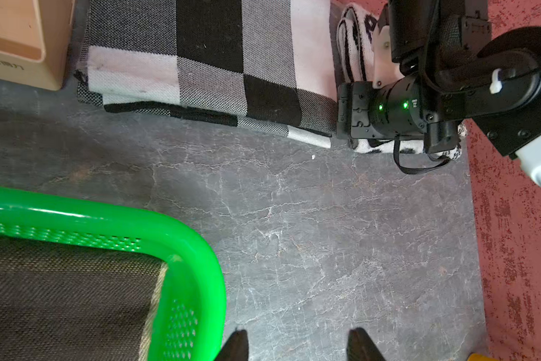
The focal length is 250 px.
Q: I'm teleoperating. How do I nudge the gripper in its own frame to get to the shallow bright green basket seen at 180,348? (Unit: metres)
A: 0.097 m to the left, 0.104 m down, 0.067 m forward
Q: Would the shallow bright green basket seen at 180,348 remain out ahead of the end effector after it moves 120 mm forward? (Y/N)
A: N
